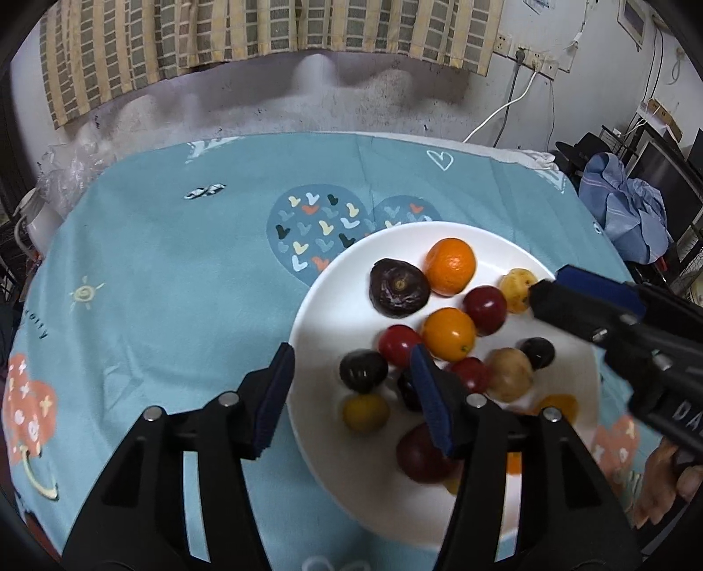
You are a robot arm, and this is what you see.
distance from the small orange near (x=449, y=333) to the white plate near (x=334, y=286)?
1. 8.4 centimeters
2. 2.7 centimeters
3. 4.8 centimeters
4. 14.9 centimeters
1. 8.4 centimeters

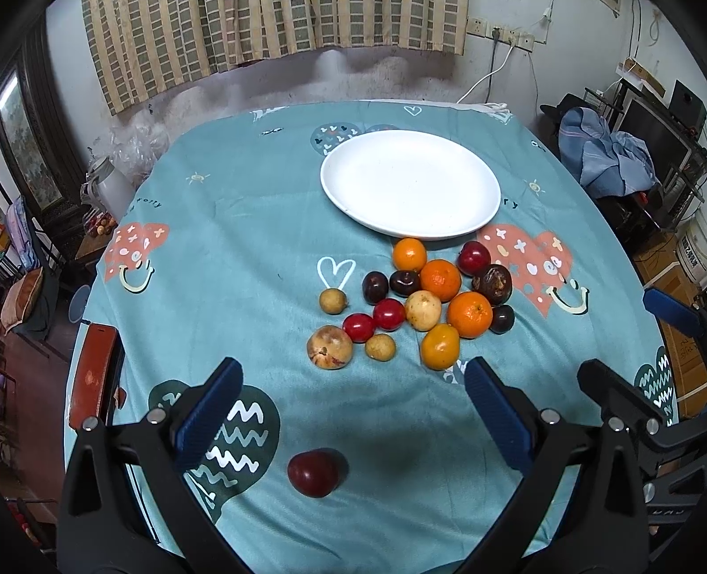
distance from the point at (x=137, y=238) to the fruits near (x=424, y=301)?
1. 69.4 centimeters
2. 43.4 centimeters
2. 43.4 centimeters

